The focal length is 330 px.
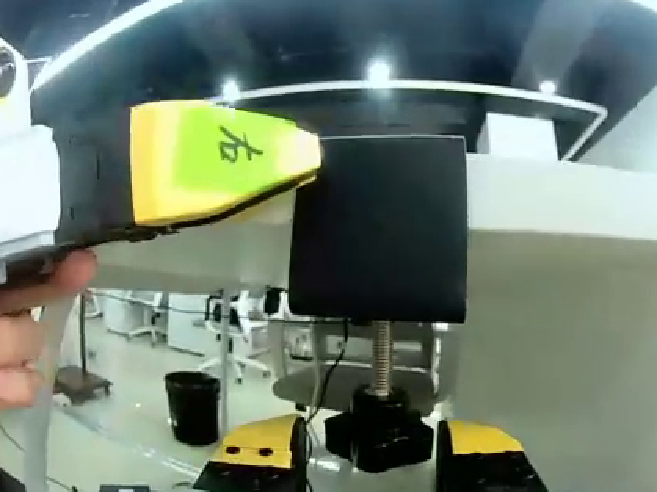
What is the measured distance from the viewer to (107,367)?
1.84 m

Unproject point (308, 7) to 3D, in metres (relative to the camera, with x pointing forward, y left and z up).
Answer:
(2.259, 0.249, 2.008)

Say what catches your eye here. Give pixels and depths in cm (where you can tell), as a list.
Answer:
- white desk (580,198): 7.6 cm
- black clamp fixture (378,227): 8.6 cm
- desk leg (33,417)
- black knob (381,437): 8.9 cm
- black bin (193,405): 117.3 cm

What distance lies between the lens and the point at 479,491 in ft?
0.18

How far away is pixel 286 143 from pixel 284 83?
369.1 centimetres

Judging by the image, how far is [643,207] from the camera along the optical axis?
6.9cm

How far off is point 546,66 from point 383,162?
3.45 meters

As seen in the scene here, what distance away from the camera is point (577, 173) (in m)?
0.08

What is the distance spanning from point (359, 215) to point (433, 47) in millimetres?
3181

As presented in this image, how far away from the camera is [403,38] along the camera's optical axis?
2.50 meters

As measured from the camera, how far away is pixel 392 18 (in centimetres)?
228.7

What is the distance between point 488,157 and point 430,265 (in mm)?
36

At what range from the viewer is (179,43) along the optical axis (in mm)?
2609

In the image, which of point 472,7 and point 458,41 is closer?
point 472,7

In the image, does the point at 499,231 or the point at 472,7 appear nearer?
the point at 499,231

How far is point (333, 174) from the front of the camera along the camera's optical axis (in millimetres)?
92

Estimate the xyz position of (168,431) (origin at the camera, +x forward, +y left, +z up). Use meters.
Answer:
(1.206, 0.760, -0.817)

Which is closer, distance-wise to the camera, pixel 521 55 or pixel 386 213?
pixel 386 213
